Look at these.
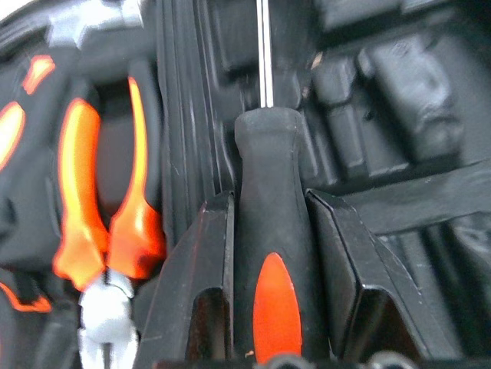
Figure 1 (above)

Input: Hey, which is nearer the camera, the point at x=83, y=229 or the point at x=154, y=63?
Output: point at x=83, y=229
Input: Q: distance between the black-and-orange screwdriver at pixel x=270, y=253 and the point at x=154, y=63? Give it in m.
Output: 0.105
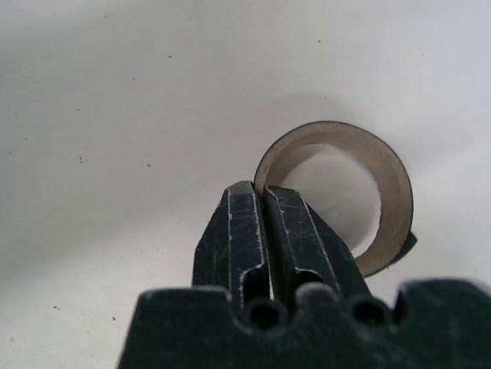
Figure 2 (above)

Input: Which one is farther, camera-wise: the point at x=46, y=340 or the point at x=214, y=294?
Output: point at x=46, y=340
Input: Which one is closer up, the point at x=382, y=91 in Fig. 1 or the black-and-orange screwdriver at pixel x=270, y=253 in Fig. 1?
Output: black-and-orange screwdriver at pixel x=270, y=253 in Fig. 1
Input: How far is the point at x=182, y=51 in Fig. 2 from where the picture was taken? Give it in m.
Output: 0.122
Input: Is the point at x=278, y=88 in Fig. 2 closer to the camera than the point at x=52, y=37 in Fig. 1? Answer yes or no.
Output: yes
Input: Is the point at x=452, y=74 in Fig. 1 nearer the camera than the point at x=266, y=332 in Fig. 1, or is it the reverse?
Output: point at x=266, y=332 in Fig. 1
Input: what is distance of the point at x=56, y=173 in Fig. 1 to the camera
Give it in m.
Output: 0.124
